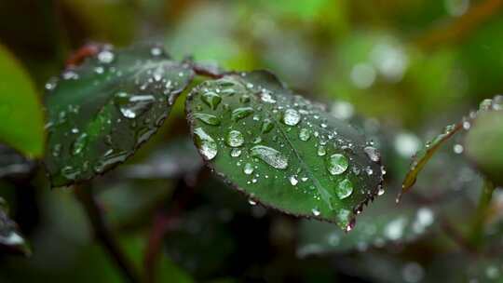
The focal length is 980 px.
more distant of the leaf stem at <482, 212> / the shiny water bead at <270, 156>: the leaf stem
